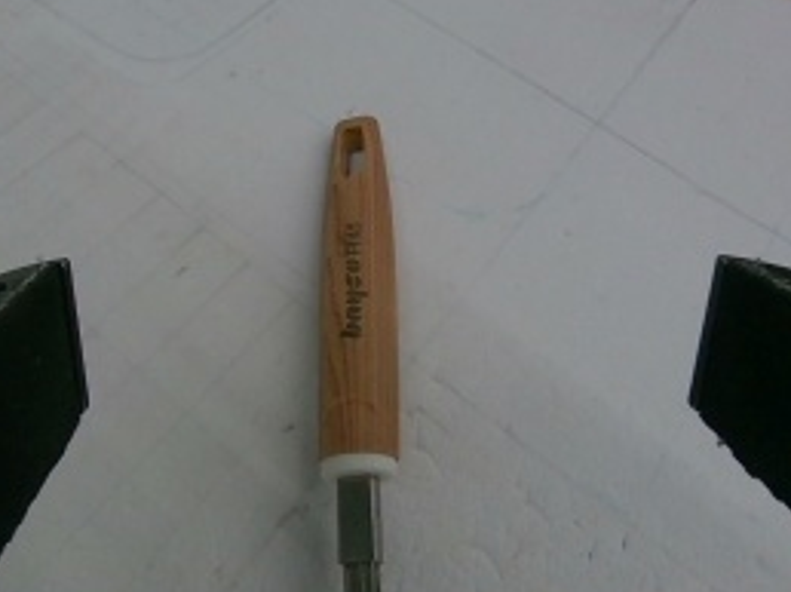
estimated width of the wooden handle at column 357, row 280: 2.0 cm
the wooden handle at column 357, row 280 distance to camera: 19.1 cm
